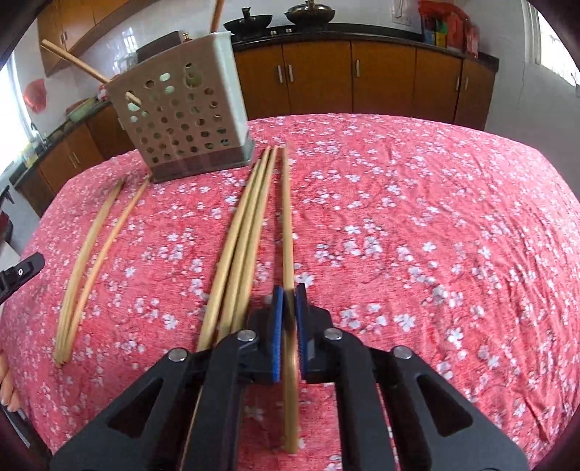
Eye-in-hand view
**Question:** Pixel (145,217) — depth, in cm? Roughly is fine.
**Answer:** It's about 20 cm away.

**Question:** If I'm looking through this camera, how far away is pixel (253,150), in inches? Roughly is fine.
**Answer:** Looks like 10 in.

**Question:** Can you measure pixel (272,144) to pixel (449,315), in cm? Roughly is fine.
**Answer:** Approximately 25 cm.

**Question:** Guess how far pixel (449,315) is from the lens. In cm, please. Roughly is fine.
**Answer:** Depth: 11 cm.

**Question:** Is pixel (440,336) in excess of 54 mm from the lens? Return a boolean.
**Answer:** True

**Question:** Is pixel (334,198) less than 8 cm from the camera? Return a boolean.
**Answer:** False

